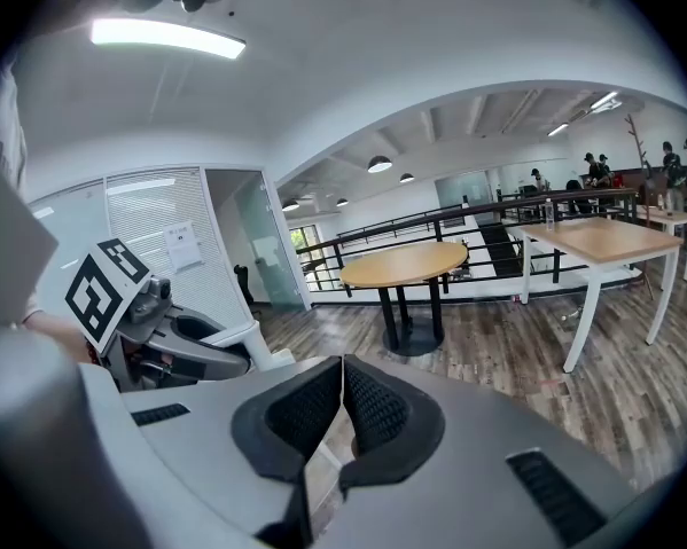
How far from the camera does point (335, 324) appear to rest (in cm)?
208.9

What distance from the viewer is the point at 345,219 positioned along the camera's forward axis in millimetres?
8048

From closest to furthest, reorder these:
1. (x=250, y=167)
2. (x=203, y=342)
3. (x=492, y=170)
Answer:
1. (x=203, y=342)
2. (x=250, y=167)
3. (x=492, y=170)

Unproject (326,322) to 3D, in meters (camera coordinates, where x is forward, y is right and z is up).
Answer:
(2.200, -0.224, -0.627)

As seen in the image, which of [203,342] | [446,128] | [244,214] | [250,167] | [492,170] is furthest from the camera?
[492,170]

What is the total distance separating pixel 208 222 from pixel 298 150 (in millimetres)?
1533

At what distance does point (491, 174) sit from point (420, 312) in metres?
7.241

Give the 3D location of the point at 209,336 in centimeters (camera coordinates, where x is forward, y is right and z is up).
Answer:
(16.8, -15.7, -7.4)

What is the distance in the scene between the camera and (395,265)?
1.179 m

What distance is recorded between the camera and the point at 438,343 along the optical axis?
4.171 feet

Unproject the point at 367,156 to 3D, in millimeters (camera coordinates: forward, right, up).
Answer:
(5106, 808, 3977)

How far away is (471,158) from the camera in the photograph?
4.740 meters

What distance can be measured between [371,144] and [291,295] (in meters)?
4.864

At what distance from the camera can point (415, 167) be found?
5.799 metres

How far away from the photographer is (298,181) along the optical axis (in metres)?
5.121

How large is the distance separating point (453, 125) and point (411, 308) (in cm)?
602.3

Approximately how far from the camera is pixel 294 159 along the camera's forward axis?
2.151 m

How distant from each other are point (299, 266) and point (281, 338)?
3.763 feet

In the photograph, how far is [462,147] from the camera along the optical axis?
15.379 ft

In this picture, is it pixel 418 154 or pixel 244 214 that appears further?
pixel 418 154

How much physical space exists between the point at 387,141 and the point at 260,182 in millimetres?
4248

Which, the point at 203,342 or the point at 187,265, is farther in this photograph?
the point at 187,265

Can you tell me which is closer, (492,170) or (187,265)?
(187,265)
